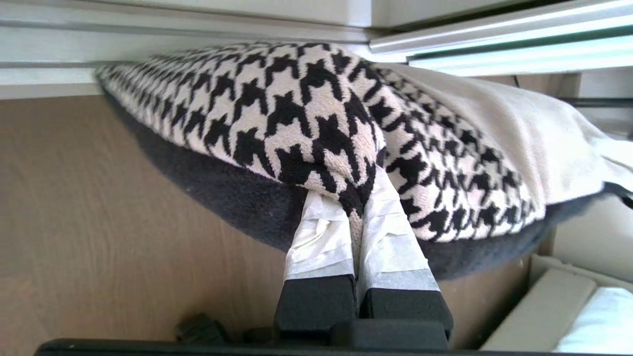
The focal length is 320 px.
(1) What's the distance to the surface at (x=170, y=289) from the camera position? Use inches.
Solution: 21.6 in
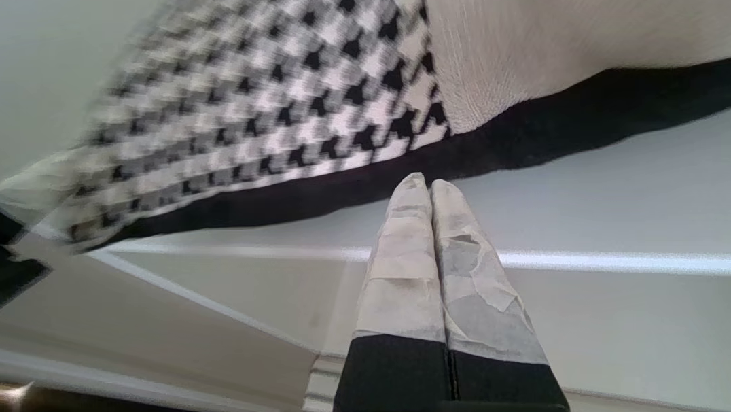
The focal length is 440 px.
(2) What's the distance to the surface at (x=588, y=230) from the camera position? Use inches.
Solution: 8.2 in
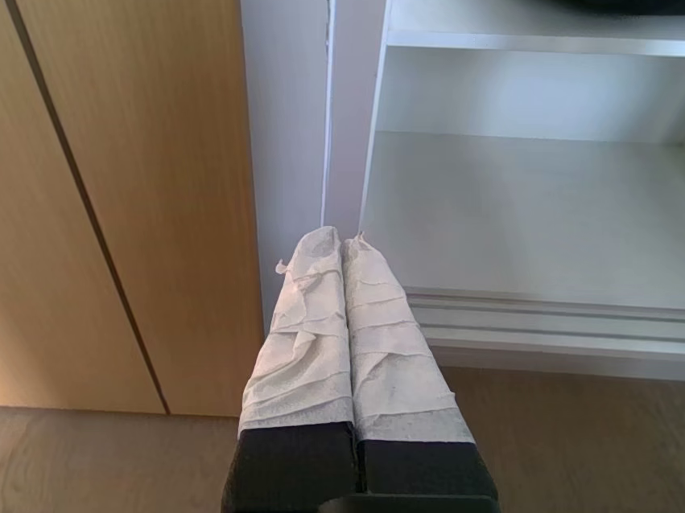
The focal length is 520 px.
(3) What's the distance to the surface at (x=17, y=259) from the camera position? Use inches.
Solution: 20.8 in
